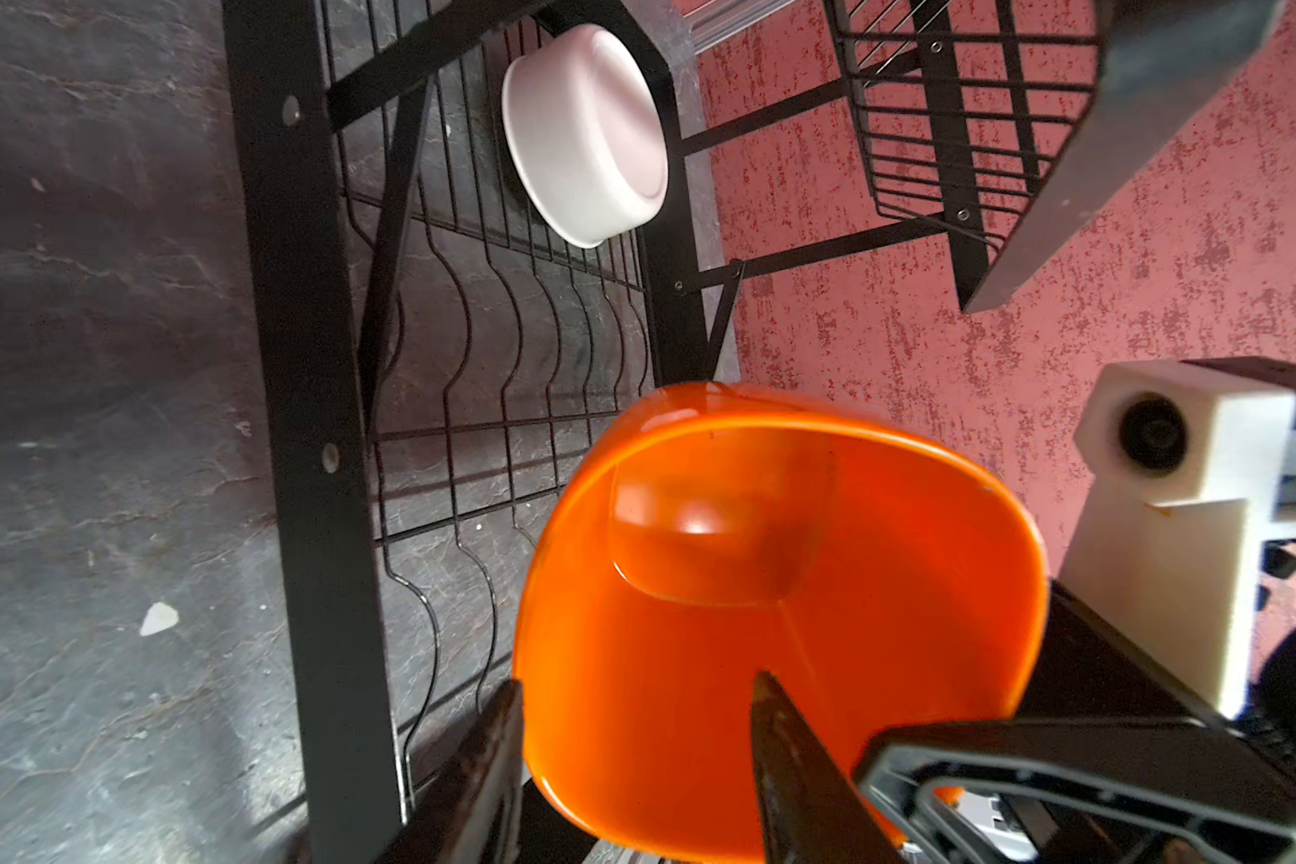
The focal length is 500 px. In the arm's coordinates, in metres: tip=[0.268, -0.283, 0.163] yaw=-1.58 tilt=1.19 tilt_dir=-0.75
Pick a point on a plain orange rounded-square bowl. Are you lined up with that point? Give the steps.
Plain orange rounded-square bowl: pixel (764, 532)
Going straight down, the gripper lands at: (330, 664)
Error right in the picture ≈ 0.089 m
Error up in the picture ≈ 0.036 m
Picture right, in the arm's axes = (cos(yaw), sin(yaw)) = (cos(-1.58), sin(-1.58)) = (-0.009, -1.000)
Picture up, in the arm's axes = (-sin(yaw), cos(yaw)) = (1.000, -0.009)
Move = error right * picture right + error up * picture up = 0.089 * (-0.009, -1.000) + 0.036 * (1.000, -0.009) = (0.035, -0.089) m
Target = tip + move = (0.268, -0.283) + (0.035, -0.089) = (0.303, -0.372) m
Distance to move = sqrt(0.035^2 + (-0.089)^2) = 0.096 m
Lined up (within 0.02 m)? 0.096 >= 0.02, so no
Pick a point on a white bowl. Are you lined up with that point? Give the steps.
White bowl: pixel (577, 103)
Going straight down, the gripper lands at: (330, 664)
Error right in the picture ≈ 0.069 m
Error up in the picture ≈ 0.238 m
Picture right, in the arm's axes = (cos(yaw), sin(yaw)) = (cos(-1.58), sin(-1.58)) = (-0.009, -1.000)
Picture up, in the arm's axes = (-sin(yaw), cos(yaw)) = (1.000, -0.009)
Move = error right * picture right + error up * picture up = 0.069 * (-0.009, -1.000) + 0.238 * (1.000, -0.009) = (0.237, -0.071) m
Target = tip + move = (0.268, -0.283) + (0.237, -0.071) = (0.505, -0.354) m
Distance to move = sqrt(0.237^2 + (-0.071)^2) = 0.247 m
Lined up (within 0.02 m)? 0.247 >= 0.02, so no
